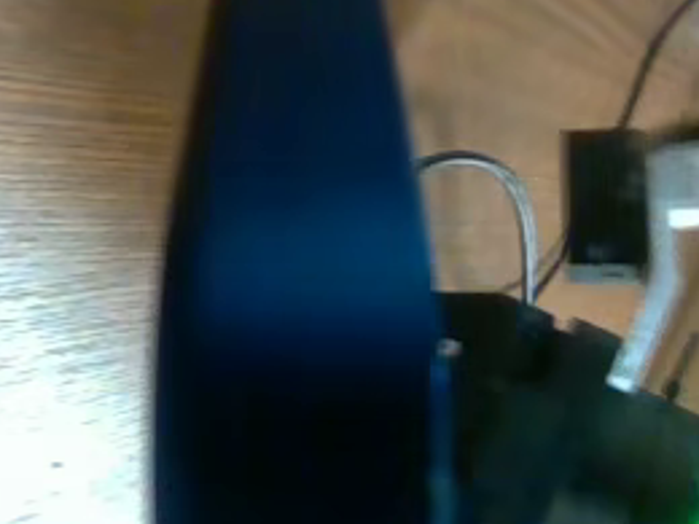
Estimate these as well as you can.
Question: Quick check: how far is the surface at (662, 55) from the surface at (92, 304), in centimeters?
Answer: Roughly 40.3 cm in a straight line.

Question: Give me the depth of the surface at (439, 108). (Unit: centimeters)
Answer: About 32.4 cm from the camera.

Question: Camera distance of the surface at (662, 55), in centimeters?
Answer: It's roughly 51.2 cm from the lens.

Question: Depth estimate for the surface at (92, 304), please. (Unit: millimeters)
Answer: Estimated at 224 mm.

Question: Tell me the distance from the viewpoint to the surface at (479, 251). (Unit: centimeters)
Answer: That's 42.1 cm.

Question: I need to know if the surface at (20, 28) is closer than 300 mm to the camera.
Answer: yes

